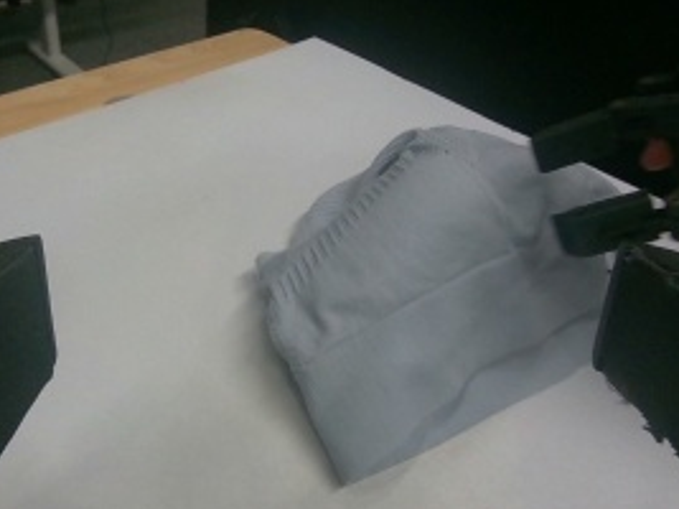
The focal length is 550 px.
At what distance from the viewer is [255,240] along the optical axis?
36.4 cm

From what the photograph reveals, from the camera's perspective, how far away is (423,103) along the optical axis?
56.3 cm

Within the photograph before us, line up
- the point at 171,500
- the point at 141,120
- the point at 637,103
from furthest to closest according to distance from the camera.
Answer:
the point at 141,120 → the point at 637,103 → the point at 171,500

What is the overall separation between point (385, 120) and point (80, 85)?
0.295 m

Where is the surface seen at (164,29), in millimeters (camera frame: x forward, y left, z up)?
(2075, 689, 887)

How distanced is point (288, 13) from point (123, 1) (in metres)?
1.336

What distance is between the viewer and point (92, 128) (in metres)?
0.420

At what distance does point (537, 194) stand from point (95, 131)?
12.79 inches

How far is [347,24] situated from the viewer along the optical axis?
1.088 metres

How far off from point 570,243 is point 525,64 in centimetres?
67.5

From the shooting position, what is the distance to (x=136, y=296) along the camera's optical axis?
1.006 ft

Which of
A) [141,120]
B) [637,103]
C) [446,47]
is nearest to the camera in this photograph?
[637,103]

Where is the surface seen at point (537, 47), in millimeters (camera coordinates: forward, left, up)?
(827, -284, 300)

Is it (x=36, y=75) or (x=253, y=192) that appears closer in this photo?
(x=253, y=192)

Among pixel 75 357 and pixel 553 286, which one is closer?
pixel 75 357

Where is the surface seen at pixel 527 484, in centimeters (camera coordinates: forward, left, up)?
(28.0, -8.9, -11.1)

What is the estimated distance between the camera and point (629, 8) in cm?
73.6

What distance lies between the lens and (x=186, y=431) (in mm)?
256

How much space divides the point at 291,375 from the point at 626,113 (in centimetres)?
21.9

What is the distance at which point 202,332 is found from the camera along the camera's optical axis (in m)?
0.300

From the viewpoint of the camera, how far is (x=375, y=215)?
0.997 ft

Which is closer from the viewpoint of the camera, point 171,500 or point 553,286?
point 171,500

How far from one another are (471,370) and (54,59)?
1798 mm
